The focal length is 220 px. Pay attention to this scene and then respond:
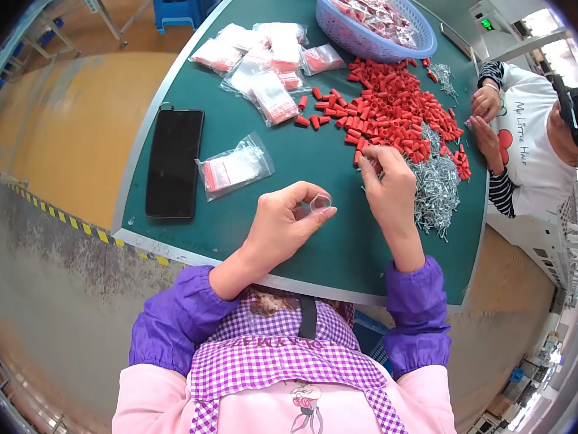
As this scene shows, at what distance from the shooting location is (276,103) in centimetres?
30.2

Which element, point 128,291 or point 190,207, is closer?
point 190,207

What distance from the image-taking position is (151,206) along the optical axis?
0.272m

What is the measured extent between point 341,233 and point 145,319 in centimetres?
31.0

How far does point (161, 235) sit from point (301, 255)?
0.211 meters

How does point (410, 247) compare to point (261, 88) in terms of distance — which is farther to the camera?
point (261, 88)

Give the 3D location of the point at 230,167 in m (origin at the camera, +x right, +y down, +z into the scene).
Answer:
(-0.080, -0.068, 0.293)

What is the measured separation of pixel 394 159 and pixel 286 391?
0.296m

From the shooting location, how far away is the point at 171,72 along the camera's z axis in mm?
281

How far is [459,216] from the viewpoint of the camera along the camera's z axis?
39.9 cm

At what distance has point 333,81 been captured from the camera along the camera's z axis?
33.9 centimetres

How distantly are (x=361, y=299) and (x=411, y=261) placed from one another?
0.466 feet

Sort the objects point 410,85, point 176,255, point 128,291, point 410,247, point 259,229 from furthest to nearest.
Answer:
point 128,291
point 410,85
point 176,255
point 410,247
point 259,229

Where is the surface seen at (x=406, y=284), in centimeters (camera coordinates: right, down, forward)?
(16.1, 9.1, 26.4)

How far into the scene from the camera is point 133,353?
0.185 metres

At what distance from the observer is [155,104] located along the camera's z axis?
279 mm

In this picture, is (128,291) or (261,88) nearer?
(261,88)

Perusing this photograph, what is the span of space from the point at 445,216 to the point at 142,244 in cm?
55.9

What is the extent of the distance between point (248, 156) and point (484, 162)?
633mm

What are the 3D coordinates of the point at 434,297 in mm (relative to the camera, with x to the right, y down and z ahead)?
(210, 114, 254)

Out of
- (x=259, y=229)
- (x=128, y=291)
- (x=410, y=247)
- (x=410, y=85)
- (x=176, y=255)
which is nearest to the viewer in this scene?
(x=259, y=229)

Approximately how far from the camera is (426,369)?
0.209 metres

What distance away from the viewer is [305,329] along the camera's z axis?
0.276 m
